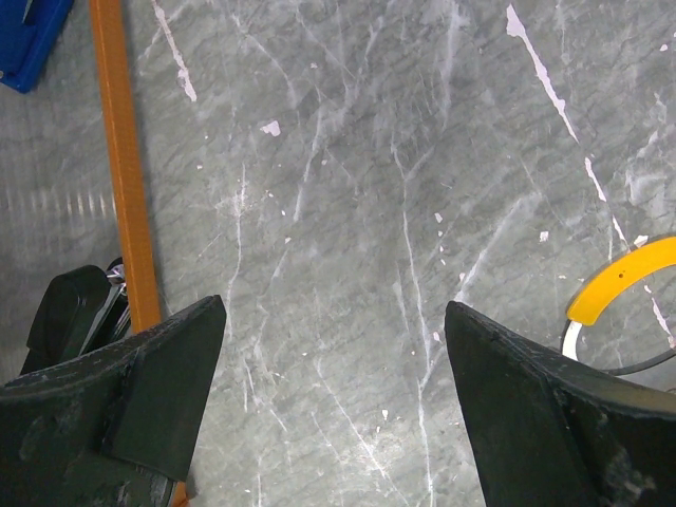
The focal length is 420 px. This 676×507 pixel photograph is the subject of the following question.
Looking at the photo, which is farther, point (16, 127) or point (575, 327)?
point (16, 127)

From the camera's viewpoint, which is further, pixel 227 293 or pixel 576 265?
pixel 227 293

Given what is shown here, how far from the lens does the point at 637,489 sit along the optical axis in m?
0.06

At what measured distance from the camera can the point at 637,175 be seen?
0.861 ft

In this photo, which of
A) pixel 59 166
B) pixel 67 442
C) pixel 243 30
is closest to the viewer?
pixel 67 442

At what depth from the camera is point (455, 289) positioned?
28.4cm

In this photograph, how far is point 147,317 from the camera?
0.30 meters

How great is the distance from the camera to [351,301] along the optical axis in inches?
11.69

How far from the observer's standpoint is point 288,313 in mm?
305

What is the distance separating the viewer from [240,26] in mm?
302

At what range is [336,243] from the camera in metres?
0.30

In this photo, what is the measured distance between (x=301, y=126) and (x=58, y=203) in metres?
0.21

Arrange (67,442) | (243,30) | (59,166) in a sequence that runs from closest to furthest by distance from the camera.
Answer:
(67,442) → (243,30) → (59,166)

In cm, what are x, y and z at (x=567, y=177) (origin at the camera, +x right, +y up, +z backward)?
(15.1, 5.1, -26.9)

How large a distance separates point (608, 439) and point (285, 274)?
253mm

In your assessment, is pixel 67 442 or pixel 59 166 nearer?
pixel 67 442

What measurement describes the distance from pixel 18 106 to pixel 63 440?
0.38 m

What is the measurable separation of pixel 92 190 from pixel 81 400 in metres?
0.31

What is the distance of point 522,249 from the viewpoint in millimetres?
276

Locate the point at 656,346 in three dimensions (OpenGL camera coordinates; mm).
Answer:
(206, -59, -264)

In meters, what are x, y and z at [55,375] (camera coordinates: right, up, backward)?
(-0.054, -0.023, -0.078)

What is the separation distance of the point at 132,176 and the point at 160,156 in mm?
29

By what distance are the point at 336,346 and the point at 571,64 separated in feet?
0.81
